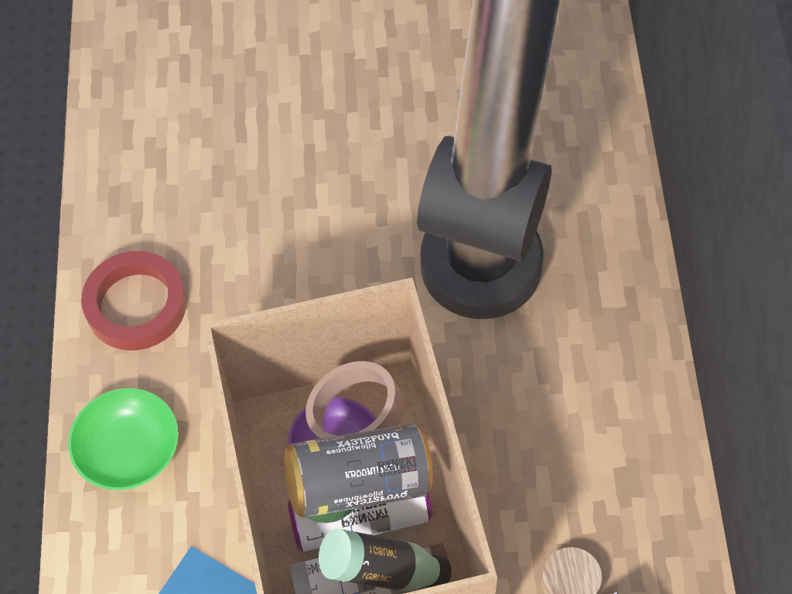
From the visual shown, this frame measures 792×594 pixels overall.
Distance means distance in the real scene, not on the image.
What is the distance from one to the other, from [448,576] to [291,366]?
269 millimetres

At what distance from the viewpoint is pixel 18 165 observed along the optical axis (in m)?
2.75

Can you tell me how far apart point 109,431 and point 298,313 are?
0.860 ft

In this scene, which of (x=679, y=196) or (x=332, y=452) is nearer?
(x=332, y=452)

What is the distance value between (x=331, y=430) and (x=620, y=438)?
0.961 ft

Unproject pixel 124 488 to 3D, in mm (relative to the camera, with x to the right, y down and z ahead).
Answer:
(-267, 188, 1413)

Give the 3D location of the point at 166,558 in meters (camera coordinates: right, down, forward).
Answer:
(-0.224, 0.255, 1.405)

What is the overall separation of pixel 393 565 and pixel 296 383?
0.27m

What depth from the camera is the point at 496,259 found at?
146.7cm

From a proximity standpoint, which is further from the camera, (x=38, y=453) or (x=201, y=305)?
(x=38, y=453)

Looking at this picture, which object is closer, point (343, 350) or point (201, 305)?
point (343, 350)

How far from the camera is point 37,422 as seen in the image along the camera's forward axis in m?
2.49

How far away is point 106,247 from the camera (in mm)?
1577

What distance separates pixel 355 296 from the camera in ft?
4.42

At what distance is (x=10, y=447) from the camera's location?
8.090 ft

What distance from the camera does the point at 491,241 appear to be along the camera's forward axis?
140.0 centimetres

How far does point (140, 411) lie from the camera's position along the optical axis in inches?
57.93
